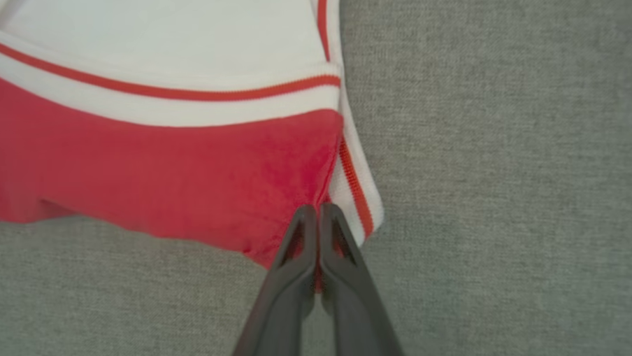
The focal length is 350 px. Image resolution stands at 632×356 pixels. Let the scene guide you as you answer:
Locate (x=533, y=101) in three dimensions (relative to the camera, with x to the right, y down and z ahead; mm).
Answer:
(78, -27, 125)

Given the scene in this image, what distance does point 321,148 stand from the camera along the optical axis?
12.1 cm

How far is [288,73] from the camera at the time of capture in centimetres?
12.5

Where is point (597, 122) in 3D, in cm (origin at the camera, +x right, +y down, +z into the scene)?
(10.0, -2.0, 12.3)

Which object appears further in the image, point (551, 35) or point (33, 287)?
point (33, 287)

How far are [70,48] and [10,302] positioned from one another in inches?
4.73

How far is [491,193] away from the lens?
126mm

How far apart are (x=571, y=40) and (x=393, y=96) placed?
0.066 metres

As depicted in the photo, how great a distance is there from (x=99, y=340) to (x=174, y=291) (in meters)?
0.046

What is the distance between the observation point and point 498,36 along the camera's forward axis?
0.416 feet

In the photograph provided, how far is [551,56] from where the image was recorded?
0.410 feet

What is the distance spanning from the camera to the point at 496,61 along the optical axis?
12.7 centimetres

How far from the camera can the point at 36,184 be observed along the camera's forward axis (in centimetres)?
13.3

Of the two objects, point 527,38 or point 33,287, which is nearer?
point 527,38

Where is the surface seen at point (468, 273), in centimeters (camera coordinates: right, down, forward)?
(5.6, 3.5, 12.8)

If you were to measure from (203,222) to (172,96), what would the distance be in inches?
1.94

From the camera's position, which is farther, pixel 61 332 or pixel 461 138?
pixel 61 332

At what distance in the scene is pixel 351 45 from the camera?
131mm

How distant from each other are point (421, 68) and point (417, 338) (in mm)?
102

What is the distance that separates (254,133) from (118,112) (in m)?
0.056

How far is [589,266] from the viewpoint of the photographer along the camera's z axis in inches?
4.87
